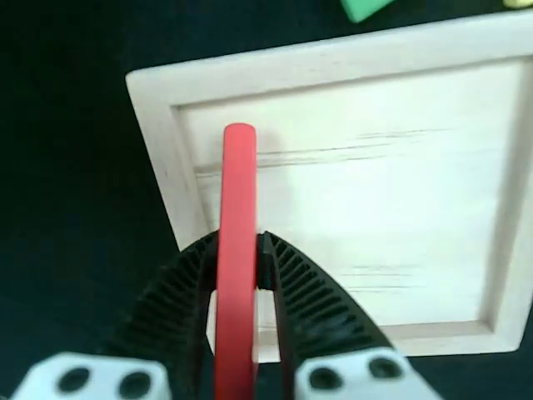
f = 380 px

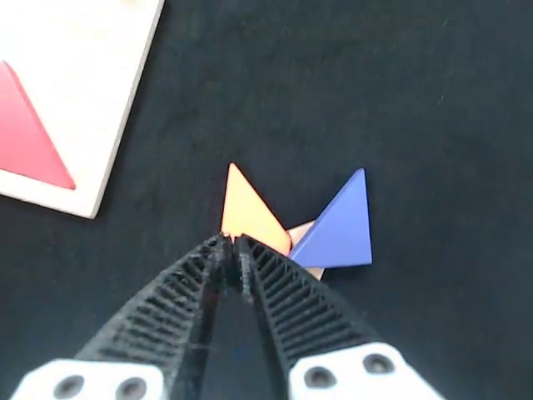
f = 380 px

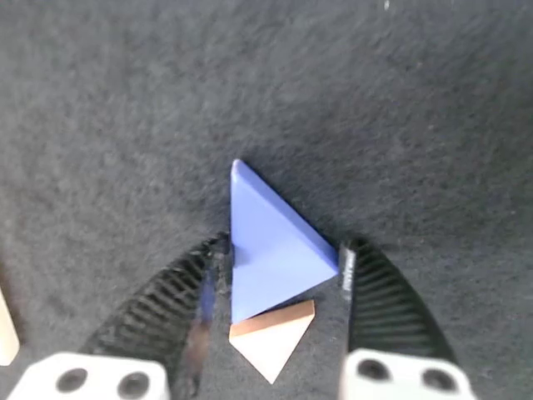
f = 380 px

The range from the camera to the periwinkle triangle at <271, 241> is eleven centimetres.
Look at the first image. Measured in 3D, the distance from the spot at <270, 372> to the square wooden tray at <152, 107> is fourteen centimetres.
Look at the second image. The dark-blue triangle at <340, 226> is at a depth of nineteen centimetres.
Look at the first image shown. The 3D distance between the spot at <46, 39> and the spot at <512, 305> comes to twenty centimetres.
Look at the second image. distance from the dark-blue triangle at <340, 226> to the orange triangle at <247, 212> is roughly five centimetres
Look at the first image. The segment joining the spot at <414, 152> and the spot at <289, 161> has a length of four centimetres.
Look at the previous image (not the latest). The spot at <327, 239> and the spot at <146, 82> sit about twelve centimetres from each other.
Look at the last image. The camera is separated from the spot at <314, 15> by eight centimetres.
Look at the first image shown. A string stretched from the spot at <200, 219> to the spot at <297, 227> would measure four centimetres.
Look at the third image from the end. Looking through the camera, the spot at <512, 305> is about fifteen centimetres away.
